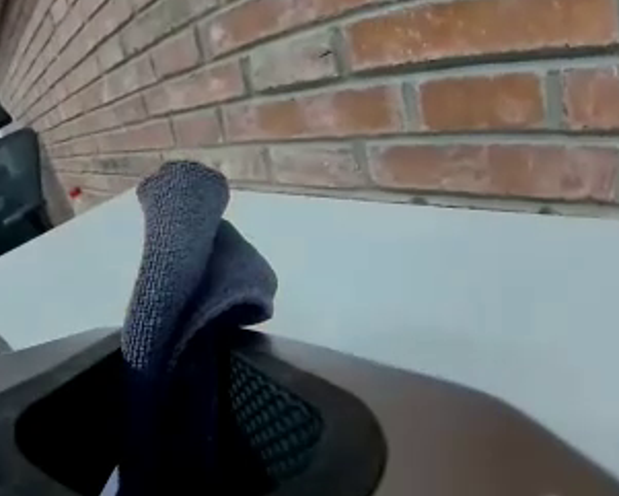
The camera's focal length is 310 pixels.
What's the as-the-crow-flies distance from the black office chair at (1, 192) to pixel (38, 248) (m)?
0.832 m.

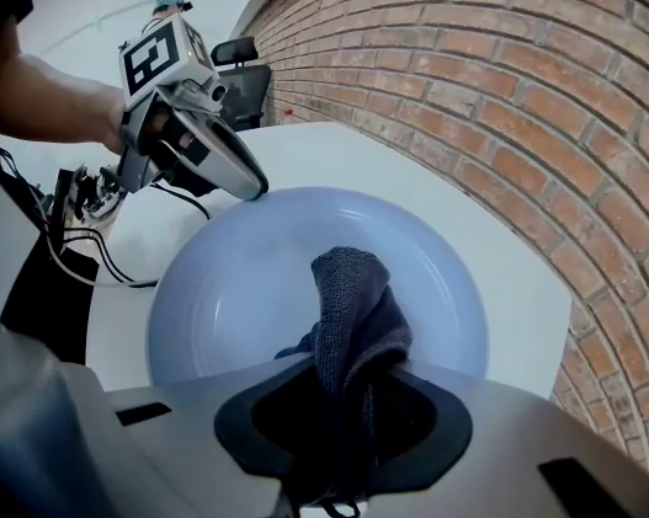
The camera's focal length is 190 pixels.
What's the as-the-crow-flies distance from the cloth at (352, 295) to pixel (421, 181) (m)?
0.332 m.

